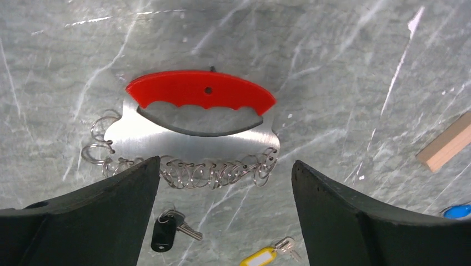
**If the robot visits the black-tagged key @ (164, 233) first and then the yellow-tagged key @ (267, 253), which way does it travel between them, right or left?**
right

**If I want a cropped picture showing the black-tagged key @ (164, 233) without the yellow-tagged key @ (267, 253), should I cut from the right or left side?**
right

